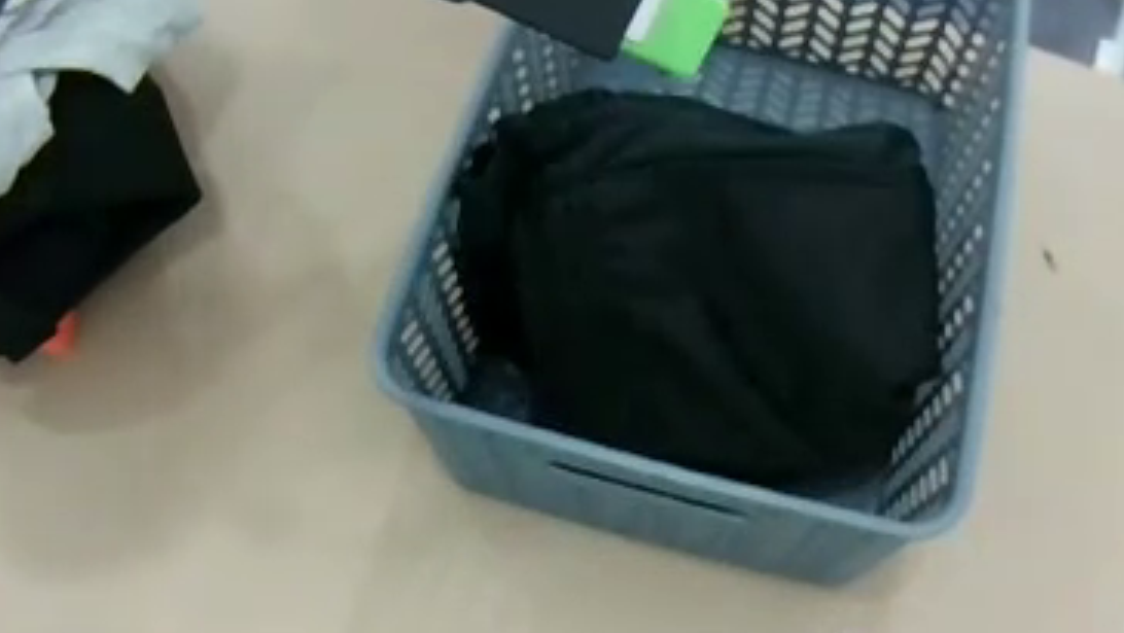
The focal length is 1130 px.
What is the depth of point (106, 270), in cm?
52.3
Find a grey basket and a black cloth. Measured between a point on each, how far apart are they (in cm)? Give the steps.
Grey basket: pixel (875, 7), depth: about 53.4 cm
Black cloth: pixel (705, 279), depth: about 42.7 cm
Gap in the image plane: about 18.9 cm
Depth gap = 53.4 - 42.7 = 10.7 cm
Distance = sqrt(gap in the image plane^2 + depth gap^2) = sqrt(18.9^2 + 10.7^2) = 21.7 cm
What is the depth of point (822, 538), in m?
0.408
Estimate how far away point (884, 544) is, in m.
0.402
